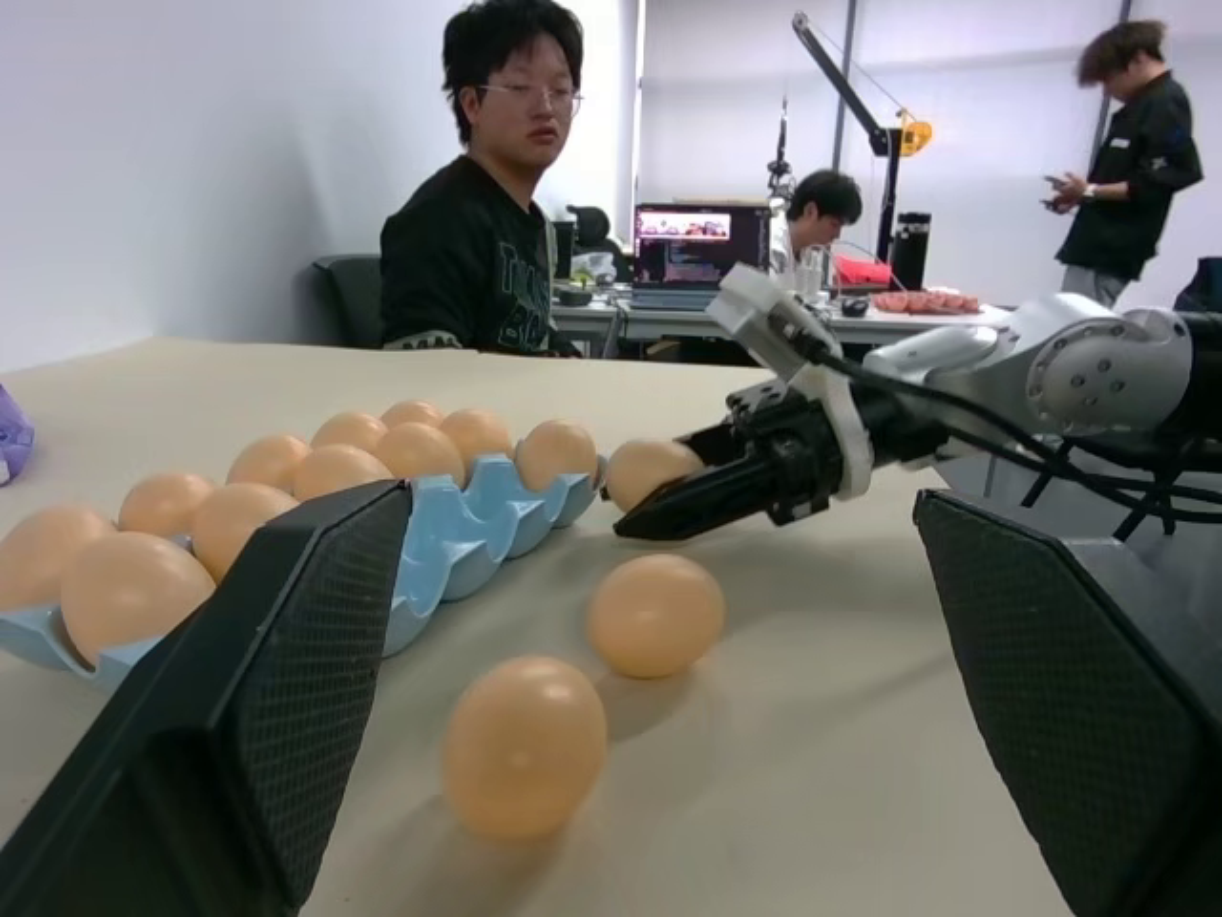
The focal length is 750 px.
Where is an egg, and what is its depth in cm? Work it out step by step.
Location: (524, 749)
Edges: (525, 658), (525, 837)
Apparent size = 837 - 658 = 179 px
Real size: about 4.1 cm
Distance = focal length * real size / apparent size = 750 * 4.1 / 179 = 17.2 cm
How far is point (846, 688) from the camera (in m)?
0.240
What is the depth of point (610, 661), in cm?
24.7
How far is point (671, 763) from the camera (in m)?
0.204
